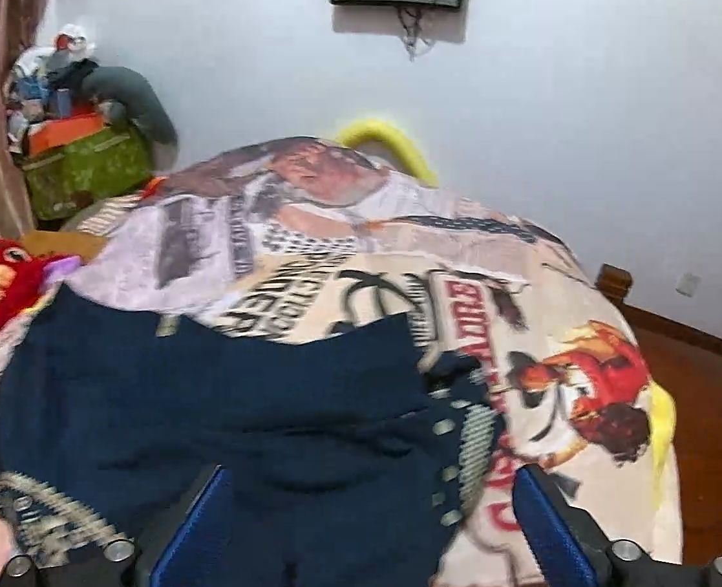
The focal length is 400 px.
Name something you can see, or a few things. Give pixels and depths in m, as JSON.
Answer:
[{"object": "printed bedspread", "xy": [559, 335], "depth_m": 0.362}]

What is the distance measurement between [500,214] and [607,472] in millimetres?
400

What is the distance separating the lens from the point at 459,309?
37.3 centimetres

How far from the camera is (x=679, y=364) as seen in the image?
1160 millimetres

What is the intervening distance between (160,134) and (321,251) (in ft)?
4.560

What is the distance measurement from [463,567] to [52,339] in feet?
1.255

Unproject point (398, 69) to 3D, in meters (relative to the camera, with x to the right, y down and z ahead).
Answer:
(0.115, -0.741, 1.151)

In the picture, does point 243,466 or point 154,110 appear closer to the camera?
point 243,466

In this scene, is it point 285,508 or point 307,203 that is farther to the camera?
point 307,203

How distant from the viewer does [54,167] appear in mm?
1141

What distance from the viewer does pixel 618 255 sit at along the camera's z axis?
1.248 m

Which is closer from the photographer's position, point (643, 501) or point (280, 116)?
point (643, 501)

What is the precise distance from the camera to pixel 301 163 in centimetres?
61.3

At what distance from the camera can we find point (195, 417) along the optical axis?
21.7cm

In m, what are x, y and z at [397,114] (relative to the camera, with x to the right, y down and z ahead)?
(0.118, -0.608, 1.243)

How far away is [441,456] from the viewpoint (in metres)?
0.204

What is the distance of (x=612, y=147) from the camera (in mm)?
1054

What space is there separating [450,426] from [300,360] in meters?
0.095
